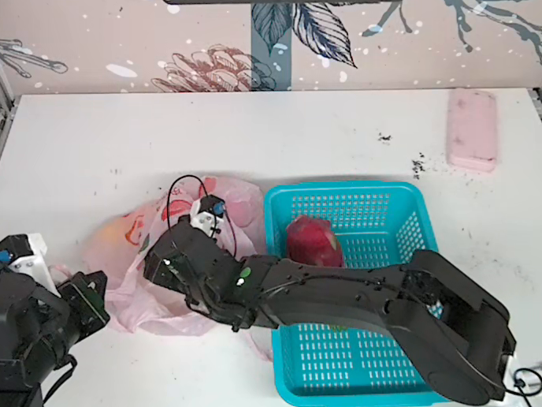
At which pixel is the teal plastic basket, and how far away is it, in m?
(321, 364), 0.871 m
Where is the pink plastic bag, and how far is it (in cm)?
(114, 250), 93.2 cm
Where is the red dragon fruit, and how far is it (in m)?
(310, 240), 0.918 m
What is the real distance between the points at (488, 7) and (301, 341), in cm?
74.8
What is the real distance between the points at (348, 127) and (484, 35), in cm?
33.9
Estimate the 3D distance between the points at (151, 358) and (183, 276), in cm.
23.6
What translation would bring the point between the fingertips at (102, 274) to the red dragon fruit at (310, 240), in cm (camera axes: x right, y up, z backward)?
29.3, 1.8, -15.9
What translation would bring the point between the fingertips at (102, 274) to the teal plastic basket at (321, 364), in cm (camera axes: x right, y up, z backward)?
30.4, -16.1, -11.2
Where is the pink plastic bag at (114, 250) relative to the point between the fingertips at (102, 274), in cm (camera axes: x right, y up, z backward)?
-2.4, 0.1, -17.3
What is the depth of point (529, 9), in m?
1.127
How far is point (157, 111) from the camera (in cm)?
130.5
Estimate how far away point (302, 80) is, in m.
1.268
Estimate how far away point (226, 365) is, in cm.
88.2
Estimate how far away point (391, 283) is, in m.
0.559
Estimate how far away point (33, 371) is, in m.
0.577
